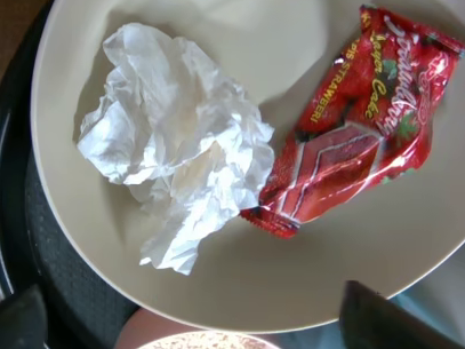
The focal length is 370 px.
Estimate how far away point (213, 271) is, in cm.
19.9
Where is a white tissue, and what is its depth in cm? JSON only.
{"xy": [175, 134], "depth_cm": 14.9}
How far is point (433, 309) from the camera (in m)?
0.210
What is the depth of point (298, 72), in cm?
18.2
